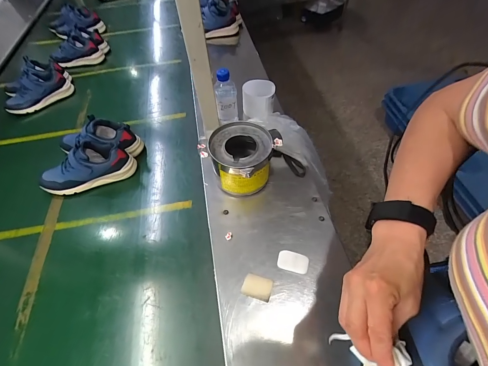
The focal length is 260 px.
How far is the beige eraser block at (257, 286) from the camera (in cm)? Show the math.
Opposite edges: (243, 282), (271, 291)
True size ≈ 5.6 cm
Size in the image = sqrt((271 - 243)^2 + (291 - 282)^2) = 29 px
Distance from the camera = focal length * true size / size in the image = 260 * 5.6 / 29 = 50.2 cm
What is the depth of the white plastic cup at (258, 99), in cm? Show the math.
Opposite edges: (258, 79), (258, 118)
True size ≈ 11.6 cm
Size in the image = 118 - 79 = 39 px
Distance from the camera = focal length * true size / size in the image = 260 * 11.6 / 39 = 77.3 cm
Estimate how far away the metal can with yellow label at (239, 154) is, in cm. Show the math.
Opposite edges: (242, 120), (242, 196)
True size ≈ 17.9 cm
Size in the image = 196 - 120 = 76 px
Distance from the camera = focal length * true size / size in the image = 260 * 17.9 / 76 = 61.2 cm
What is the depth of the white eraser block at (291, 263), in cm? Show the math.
Opposite edges: (277, 257), (308, 266)
True size ≈ 6.4 cm
Size in the image = sqrt((308 - 277)^2 + (266 - 257)^2) = 32 px
Distance from the camera = focal length * true size / size in the image = 260 * 6.4 / 32 = 52.0 cm
